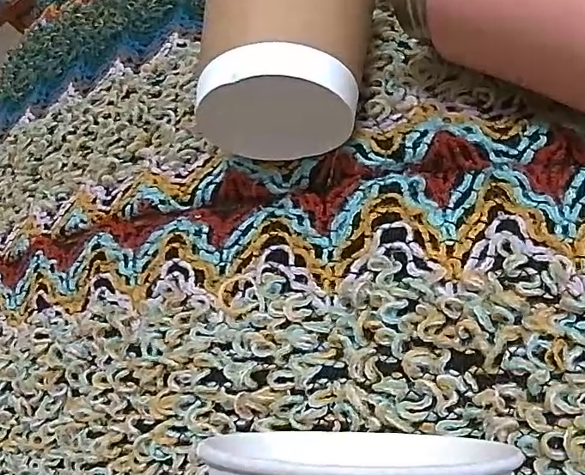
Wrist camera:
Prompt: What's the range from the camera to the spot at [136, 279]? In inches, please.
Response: 8.3 inches, roughly.

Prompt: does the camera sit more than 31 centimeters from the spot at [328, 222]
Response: Nope

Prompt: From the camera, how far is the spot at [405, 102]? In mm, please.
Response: It's 197 millimeters away.

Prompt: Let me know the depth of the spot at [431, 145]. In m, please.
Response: The spot at [431, 145] sits about 0.174 meters away.

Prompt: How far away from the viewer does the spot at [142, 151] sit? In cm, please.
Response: Roughly 24.6 centimeters.

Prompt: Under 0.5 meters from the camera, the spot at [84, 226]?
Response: Yep

